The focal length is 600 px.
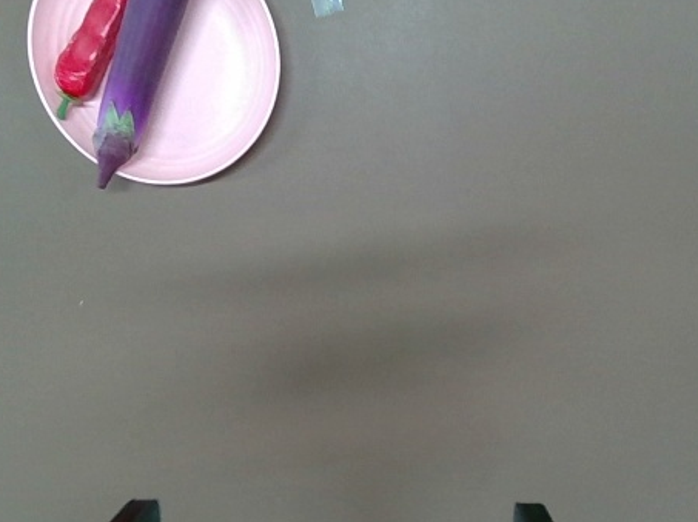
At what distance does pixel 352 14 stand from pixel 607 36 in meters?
0.217

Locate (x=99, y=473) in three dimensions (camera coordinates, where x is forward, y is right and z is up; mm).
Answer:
(605, -252, -216)

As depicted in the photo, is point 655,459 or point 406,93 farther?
point 655,459

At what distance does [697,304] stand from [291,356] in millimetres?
392

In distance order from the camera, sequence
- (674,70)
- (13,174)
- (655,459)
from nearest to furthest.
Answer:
(674,70) < (13,174) < (655,459)

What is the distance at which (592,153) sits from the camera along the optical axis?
1.720 feet

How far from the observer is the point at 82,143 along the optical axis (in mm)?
514

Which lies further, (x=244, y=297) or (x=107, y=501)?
(x=107, y=501)

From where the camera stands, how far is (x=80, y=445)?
598 mm

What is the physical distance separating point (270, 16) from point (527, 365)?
0.388 metres

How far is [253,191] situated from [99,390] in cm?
24.9

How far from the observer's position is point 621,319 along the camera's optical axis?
1.832ft

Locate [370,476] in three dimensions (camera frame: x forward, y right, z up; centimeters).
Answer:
(60.1, 2.2, -22.1)

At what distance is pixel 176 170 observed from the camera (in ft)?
1.721

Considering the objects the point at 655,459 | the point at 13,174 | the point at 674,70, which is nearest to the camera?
the point at 674,70

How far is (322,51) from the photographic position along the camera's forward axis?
51.2cm

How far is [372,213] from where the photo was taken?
0.540 m

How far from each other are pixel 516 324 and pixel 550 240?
85mm

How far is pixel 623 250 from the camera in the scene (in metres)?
0.543

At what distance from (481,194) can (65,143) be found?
36.7cm

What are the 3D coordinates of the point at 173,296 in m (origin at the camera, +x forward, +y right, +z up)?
(0.561, -0.162, -0.034)

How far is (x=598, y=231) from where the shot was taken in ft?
1.772

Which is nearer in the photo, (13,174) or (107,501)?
(13,174)
